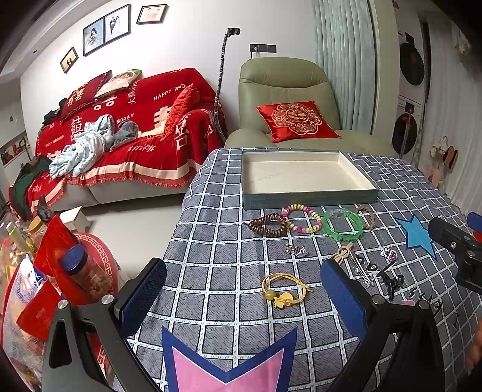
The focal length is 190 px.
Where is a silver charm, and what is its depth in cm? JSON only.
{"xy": [297, 250], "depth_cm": 25.5}
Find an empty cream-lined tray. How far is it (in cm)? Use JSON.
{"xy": [307, 199], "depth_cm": 32.5}
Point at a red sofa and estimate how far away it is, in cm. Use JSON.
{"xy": [145, 113], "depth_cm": 129.4}
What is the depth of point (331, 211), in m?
0.32
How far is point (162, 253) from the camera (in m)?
0.96
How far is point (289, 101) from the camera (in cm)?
115.1
